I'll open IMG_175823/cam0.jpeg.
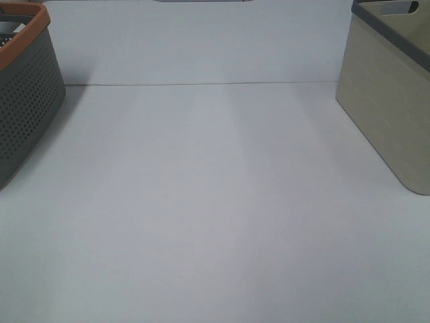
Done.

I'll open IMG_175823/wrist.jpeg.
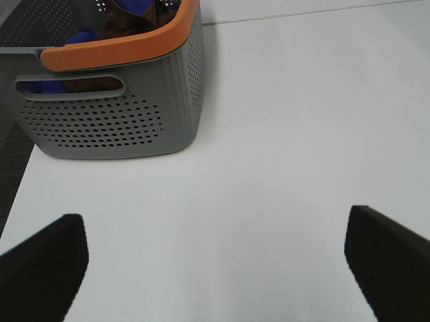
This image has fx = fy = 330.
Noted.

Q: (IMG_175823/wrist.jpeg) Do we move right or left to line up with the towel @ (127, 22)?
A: left
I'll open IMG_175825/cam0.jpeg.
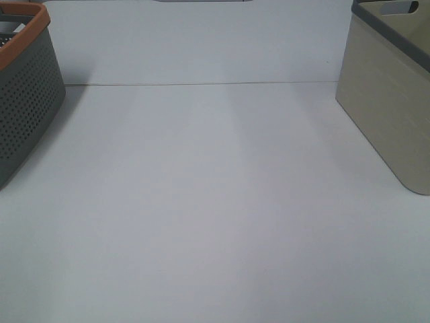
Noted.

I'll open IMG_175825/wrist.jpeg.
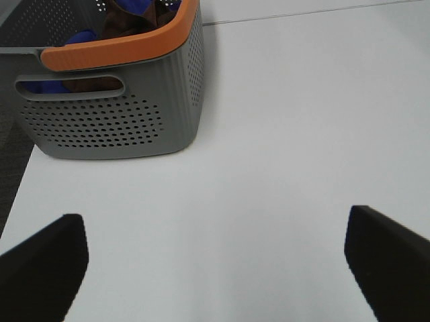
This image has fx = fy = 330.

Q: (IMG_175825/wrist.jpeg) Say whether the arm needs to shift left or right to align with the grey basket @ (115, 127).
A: left
